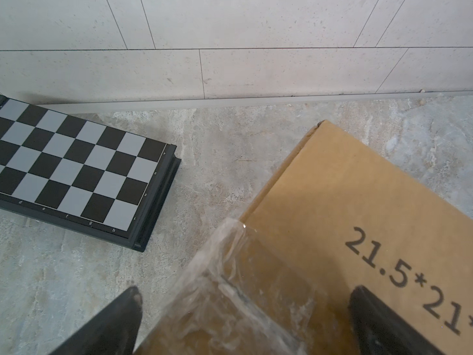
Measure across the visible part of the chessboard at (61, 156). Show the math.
Physical size ≈ 12.7 cm
Opposite edges: (42, 221), (74, 116)
Size in the image = √((74 − 42)² + (221 − 116)²) = 110 px
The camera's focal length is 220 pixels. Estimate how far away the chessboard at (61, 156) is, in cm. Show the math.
Depth = focal length × physical size ÷ size in the image = 220 × 12.7 ÷ 110 = 25.4 cm
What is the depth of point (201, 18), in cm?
27.5
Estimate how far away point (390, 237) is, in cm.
10.8
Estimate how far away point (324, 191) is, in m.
0.115
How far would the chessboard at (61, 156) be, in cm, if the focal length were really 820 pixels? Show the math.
Depth = focal length × physical size ÷ size in the image = 820 × 12.7 ÷ 110 = 94.7 cm
